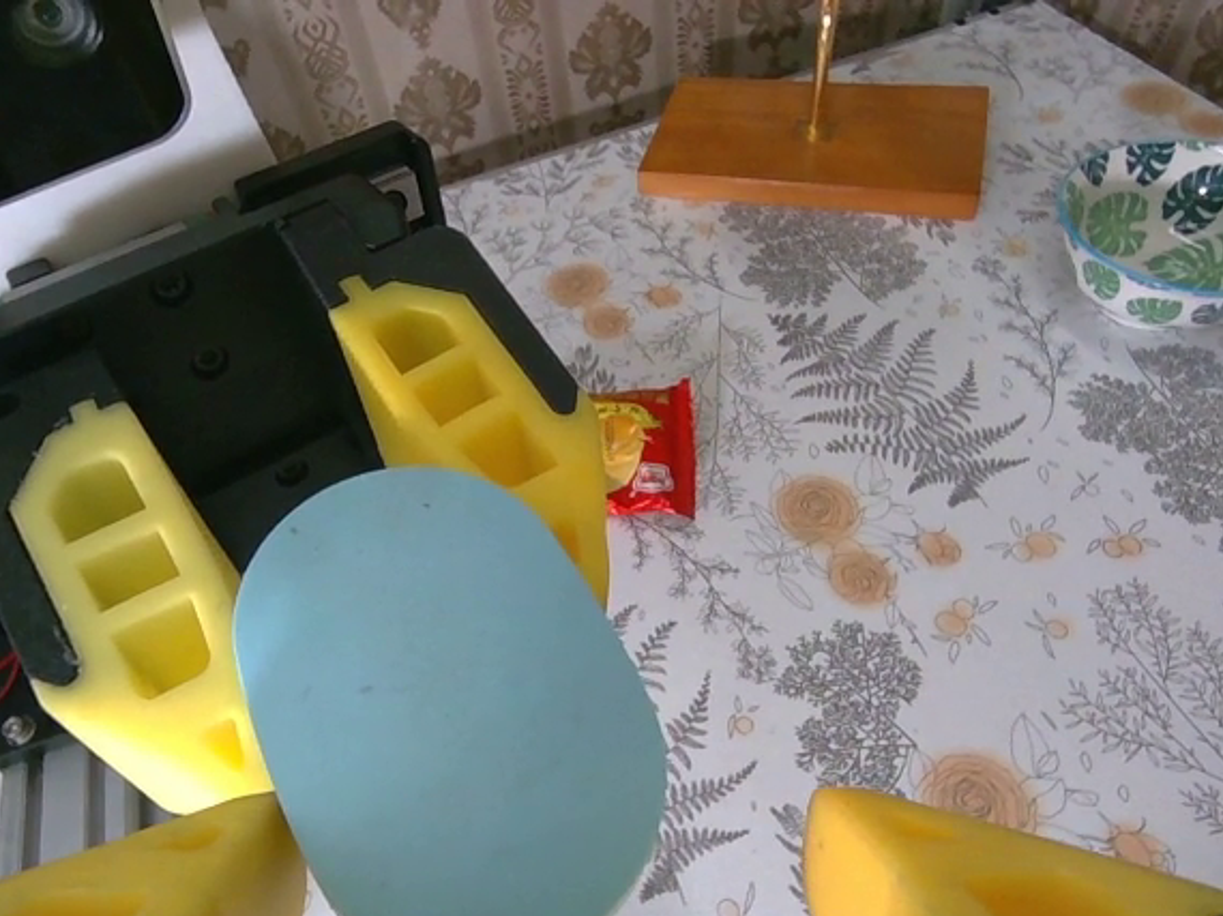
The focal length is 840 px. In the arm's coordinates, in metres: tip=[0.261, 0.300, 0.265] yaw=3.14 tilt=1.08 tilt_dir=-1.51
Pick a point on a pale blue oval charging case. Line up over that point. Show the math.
Pale blue oval charging case: pixel (436, 711)
Where the gripper would land: (557, 833)
Offset right in the image: about -0.010 m
Offset up in the image: about 0.008 m
Image right, in the arm's axes = (cos(yaw), sin(yaw)) = (cos(3.14), sin(3.14)) = (-1.000, 0.002)
Image up, in the arm's axes = (-sin(yaw), cos(yaw)) = (-0.002, -1.000)
Move = offset right * image right + offset up * image up = -0.010 * (-1.000, 0.002) + 0.008 * (-0.002, -1.000) = (0.010, -0.008) m
Target = tip + move = (0.261, 0.300) + (0.010, -0.008) = (0.271, 0.292) m
Length of the move = sqrt(0.010^2 + (-0.008)^2) = 0.013 m
Already lined up (within 0.02 m)? 0.013 < 0.02, so yes
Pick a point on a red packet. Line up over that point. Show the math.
Red packet: pixel (642, 449)
Where the gripper would land: (557, 833)
Offset right in the image: about 0.023 m
Offset up in the image: about 0.251 m
Image right, in the arm's axes = (cos(yaw), sin(yaw)) = (cos(3.14), sin(3.14)) = (-1.000, 0.002)
Image up, in the arm's axes = (-sin(yaw), cos(yaw)) = (-0.002, -1.000)
Move = offset right * image right + offset up * image up = 0.023 * (-1.000, 0.002) + 0.251 * (-0.002, -1.000) = (-0.024, -0.251) m
Target = tip + move = (0.261, 0.300) + (-0.024, -0.251) = (0.237, 0.049) m
Length of the move = sqrt((-0.024)^2 + (-0.251)^2) = 0.252 m
Already lined up (within 0.02 m)? 0.252 >= 0.02, so no
